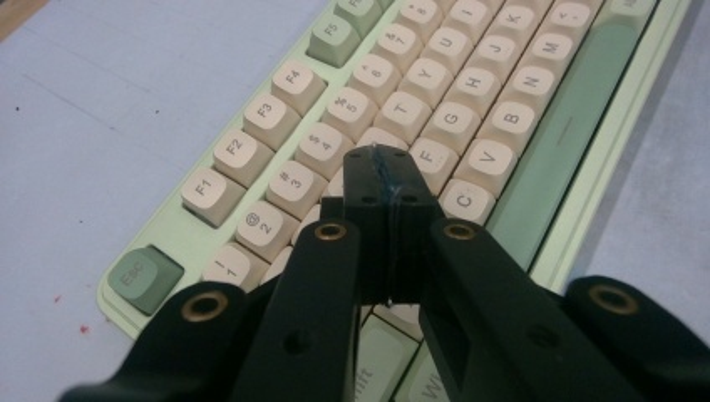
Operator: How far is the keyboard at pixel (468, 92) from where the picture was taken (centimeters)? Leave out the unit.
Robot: 14.0
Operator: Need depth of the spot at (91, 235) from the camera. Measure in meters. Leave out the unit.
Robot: 0.182
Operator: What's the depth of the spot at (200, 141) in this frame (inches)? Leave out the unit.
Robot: 7.7
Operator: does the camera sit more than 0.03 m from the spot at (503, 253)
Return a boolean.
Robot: true
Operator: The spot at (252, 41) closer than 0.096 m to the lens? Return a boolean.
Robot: false
